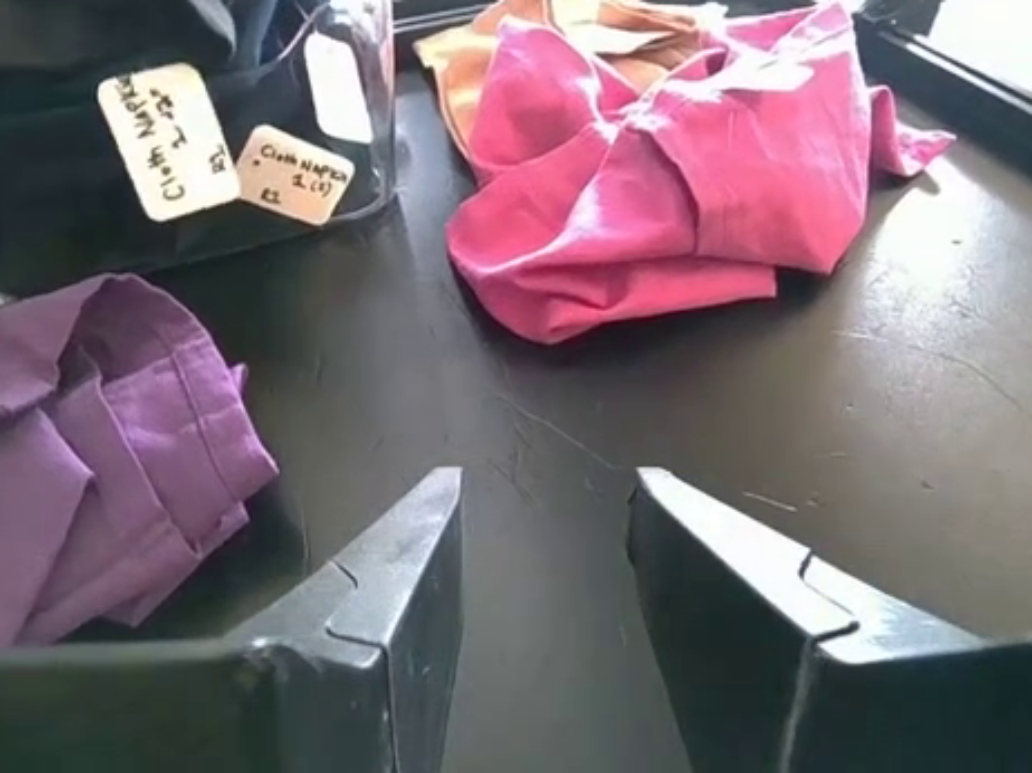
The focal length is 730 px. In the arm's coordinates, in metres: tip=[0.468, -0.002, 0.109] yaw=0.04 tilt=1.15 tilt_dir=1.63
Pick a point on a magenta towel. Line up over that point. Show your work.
Magenta towel: pixel (653, 157)
Spot straight below the gripper: (549, 745)
Offset right in the image ≈ 0.051 m
Offset up in the image ≈ 0.192 m
Image right, in the arm's axes = (cos(yaw), sin(yaw)) = (cos(0.04), sin(0.04)) = (0.999, 0.040)
Image up, in the arm's axes = (-sin(yaw), cos(yaw)) = (-0.040, 0.999)
Move = offset right * image right + offset up * image up = 0.051 * (0.999, 0.040) + 0.192 * (-0.040, 0.999) = (0.043, 0.194) m
Target = tip + move = (0.468, -0.002) + (0.043, 0.194) = (0.511, 0.192) m
Length of the move = sqrt(0.043^2 + 0.194^2) = 0.199 m
Already lined up (within 0.02 m)? 0.199 >= 0.02, so no
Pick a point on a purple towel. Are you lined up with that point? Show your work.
Purple towel: pixel (7, 483)
Spot straight below the gripper: (549, 745)
Offset right in the image ≈ -0.149 m
Offset up in the image ≈ 0.057 m
Image right, in the arm's axes = (cos(yaw), sin(yaw)) = (cos(0.04), sin(0.04)) = (0.999, 0.040)
Image up, in the arm's axes = (-sin(yaw), cos(yaw)) = (-0.040, 0.999)
Move = offset right * image right + offset up * image up = -0.149 * (0.999, 0.040) + 0.057 * (-0.040, 0.999) = (-0.151, 0.051) m
Target = tip + move = (0.468, -0.002) + (-0.151, 0.051) = (0.317, 0.049) m
Length of the move = sqrt((-0.151)^2 + 0.051^2) = 0.159 m
Lined up (within 0.02 m)? 0.159 >= 0.02, so no
